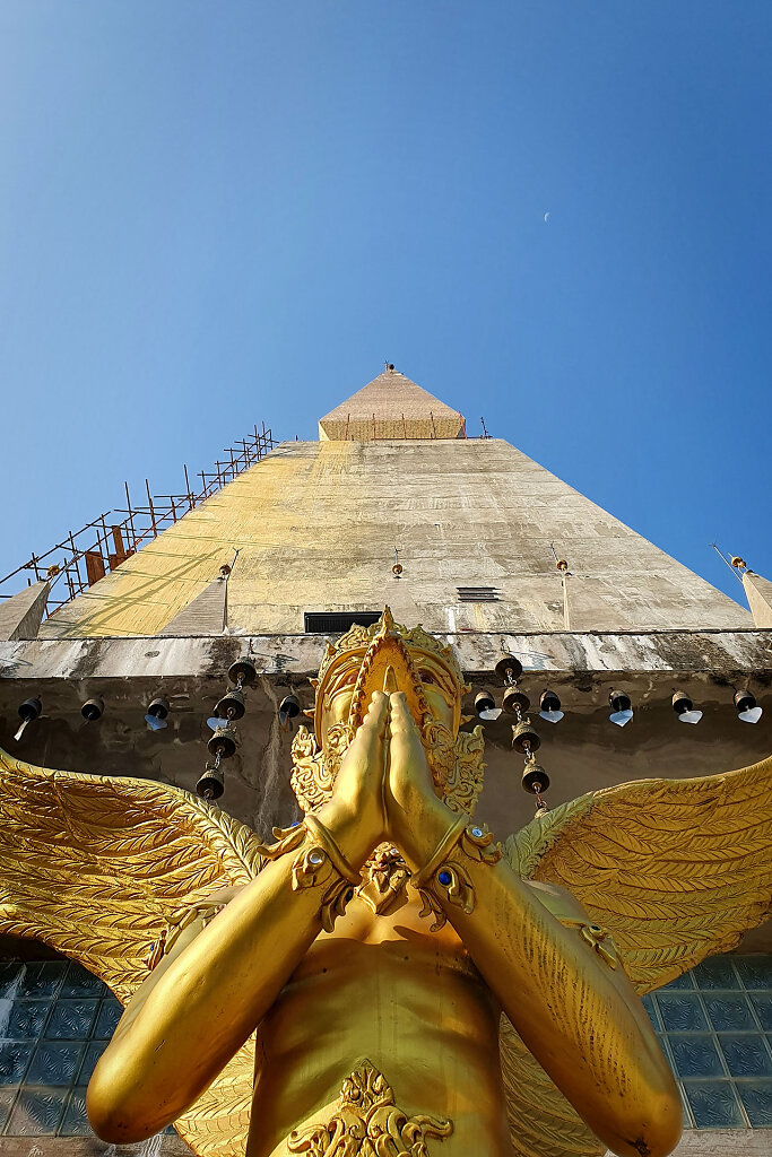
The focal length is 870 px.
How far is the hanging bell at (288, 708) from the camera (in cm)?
465.6
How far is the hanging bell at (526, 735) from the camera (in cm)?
424.2
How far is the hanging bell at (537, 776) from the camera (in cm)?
397.7
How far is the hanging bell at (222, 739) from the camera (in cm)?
417.6
